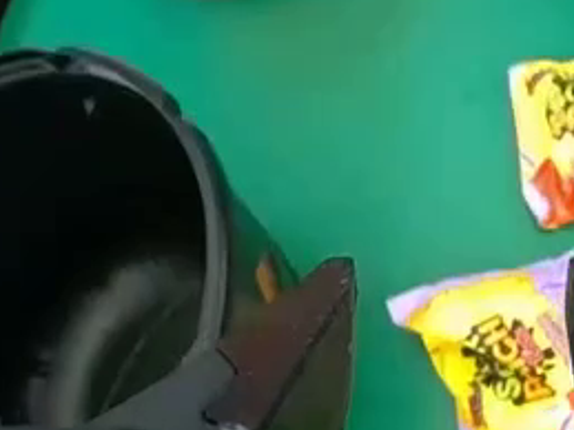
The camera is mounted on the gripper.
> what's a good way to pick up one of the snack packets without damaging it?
pinch it gently by an edge
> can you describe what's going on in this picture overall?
a dark, round container with an open top sits on the left of a plain green surface. two mostly yellow candy bags lie on the right, one of them cut off by the edge of the photo. dark gripper parts show near the bottom and right edge.
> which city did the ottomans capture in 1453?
constantinople
> Report the depth value at pixel (x=267, y=366). Answer in a sentence.
The camera is separated from pixel (x=267, y=366) by 74 mm.
> Camera distance of the yellow candy at pixel (x=504, y=353)? Answer in a sentence.
The distance between the lens and the yellow candy at pixel (x=504, y=353) is 262 mm.
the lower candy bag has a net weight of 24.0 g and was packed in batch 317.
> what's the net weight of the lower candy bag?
24.0 g
> How much distance lies between the yellow candy at pixel (x=504, y=353) and pixel (x=80, y=320), point to point? Answer in a sentence.
The yellow candy at pixel (x=504, y=353) and pixel (x=80, y=320) are 189 mm apart.
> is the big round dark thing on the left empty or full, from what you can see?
looks empty
